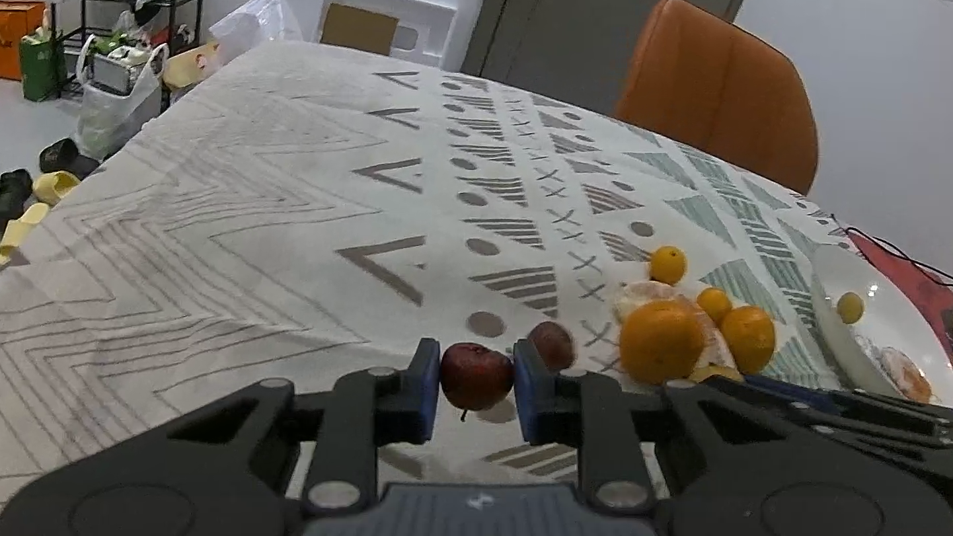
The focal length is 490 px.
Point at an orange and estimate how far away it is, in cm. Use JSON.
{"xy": [662, 337], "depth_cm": 21.5}
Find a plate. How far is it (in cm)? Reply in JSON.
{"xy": [889, 322], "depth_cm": 34.6}
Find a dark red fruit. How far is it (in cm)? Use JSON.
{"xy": [475, 373], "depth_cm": 13.0}
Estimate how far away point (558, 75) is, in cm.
169.0
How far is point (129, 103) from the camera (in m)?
1.19
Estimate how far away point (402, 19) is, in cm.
152.9
